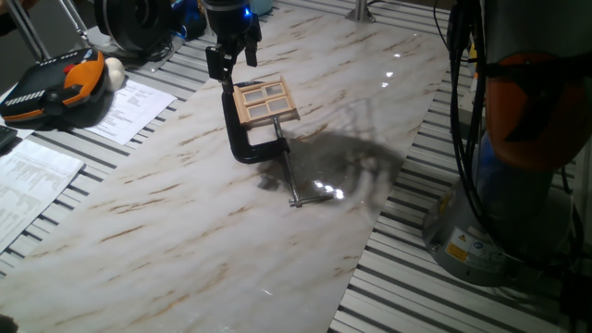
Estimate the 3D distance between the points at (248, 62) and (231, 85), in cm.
9.4
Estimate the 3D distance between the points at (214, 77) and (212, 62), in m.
0.030
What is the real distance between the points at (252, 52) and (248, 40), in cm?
5.6
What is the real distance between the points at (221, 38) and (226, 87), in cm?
9.4
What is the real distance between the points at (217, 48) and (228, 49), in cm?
2.2
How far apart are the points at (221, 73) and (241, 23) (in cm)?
9.2
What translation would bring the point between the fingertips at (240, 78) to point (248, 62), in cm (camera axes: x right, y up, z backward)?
1.2, 3.7, -2.3
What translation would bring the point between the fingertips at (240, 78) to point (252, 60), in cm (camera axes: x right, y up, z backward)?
2.2, 3.8, -1.4
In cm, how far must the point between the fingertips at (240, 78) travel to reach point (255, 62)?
4.6
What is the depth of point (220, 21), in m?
0.711
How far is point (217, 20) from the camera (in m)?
0.712
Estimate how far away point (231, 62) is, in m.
0.764
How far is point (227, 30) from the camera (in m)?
0.721
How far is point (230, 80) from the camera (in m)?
0.786
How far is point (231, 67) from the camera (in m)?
0.773
